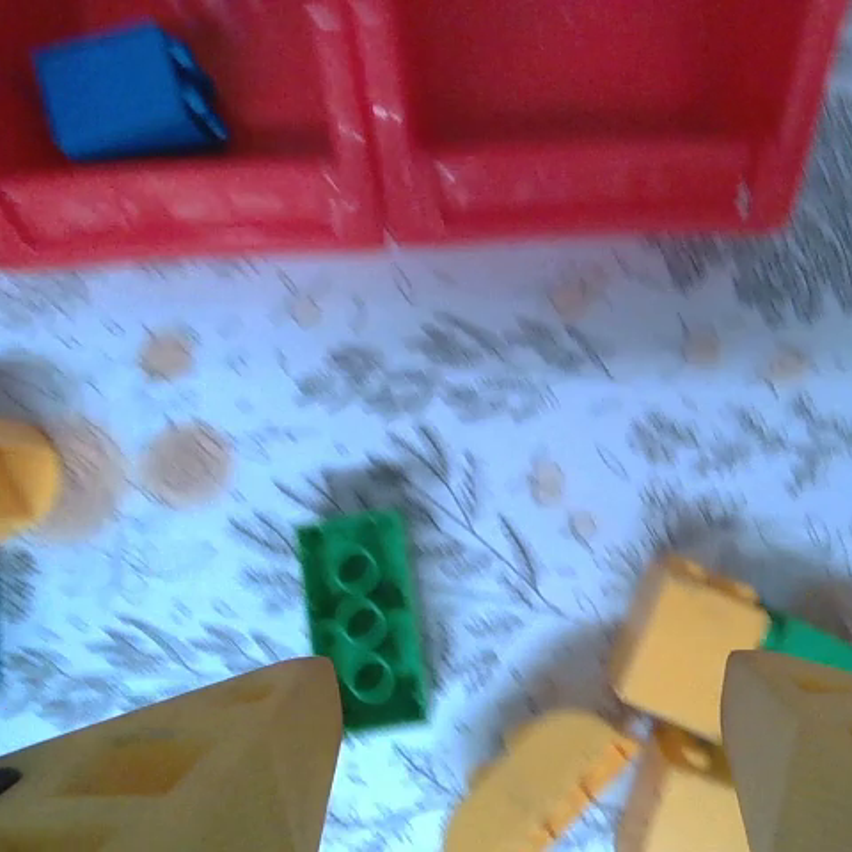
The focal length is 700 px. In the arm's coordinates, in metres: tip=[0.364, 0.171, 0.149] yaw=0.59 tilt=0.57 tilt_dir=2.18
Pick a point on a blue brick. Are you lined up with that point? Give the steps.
Blue brick: at (125, 91)
Spot straight below the gripper: (532, 590)
Error right in the picture ≈ -0.119 m
Error up in the picture ≈ 0.152 m
Picture right, in the arm's axes = (cos(yaw), sin(yaw)) = (cos(0.59), sin(0.59)) = (0.831, 0.556)
Picture up, in the arm's axes = (-sin(yaw), cos(yaw)) = (-0.556, 0.831)
Move = error right · picture right + error up · picture up = -0.119 · (0.831, 0.556) + 0.152 · (-0.556, 0.831) = (-0.183, 0.060) m
Target = tip + move = (0.364, 0.171) + (-0.183, 0.060) = (0.181, 0.231) m
Length of the move = √((-0.183)² + 0.060²) = 0.193 m
Lined up (within 0.02 m)? 0.193 ≥ 0.02, so no
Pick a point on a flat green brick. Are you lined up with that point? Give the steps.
Flat green brick: at (362, 622)
Spot straight below the gripper: (532, 590)
Error right in the picture ≈ -0.051 m
Error up in the picture ≈ -0.007 m
Picture right, in the arm's axes = (cos(yaw), sin(yaw)) = (cos(0.59), sin(0.59)) = (0.831, 0.556)
Picture up, in the arm's axes = (-sin(yaw), cos(yaw)) = (-0.556, 0.831)
Move = error right · picture right + error up · picture up = -0.051 · (0.831, 0.556) + (-0.007) · (-0.556, 0.831) = (-0.038, -0.034) m
Target = tip + move = (0.364, 0.171) + (-0.038, -0.034) = (0.326, 0.137) m
Length of the move = √((-0.038)² + (-0.034)²) = 0.051 m
Lined up (within 0.02 m)? 0.051 ≥ 0.02, so no
